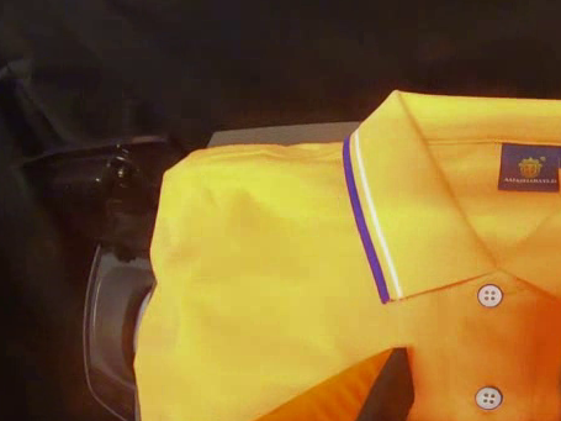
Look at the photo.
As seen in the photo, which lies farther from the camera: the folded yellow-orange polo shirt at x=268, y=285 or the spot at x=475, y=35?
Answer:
the spot at x=475, y=35
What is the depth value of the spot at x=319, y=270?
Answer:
approx. 18.9 centimetres
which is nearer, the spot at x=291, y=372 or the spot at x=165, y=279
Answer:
the spot at x=291, y=372
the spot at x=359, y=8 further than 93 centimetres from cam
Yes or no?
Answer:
no
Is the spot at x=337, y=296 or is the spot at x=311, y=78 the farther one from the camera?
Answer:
the spot at x=311, y=78
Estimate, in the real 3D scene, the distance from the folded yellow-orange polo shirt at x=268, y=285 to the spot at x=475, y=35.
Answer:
approx. 50.3 centimetres
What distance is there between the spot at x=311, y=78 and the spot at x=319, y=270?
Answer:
approx. 55.0 centimetres
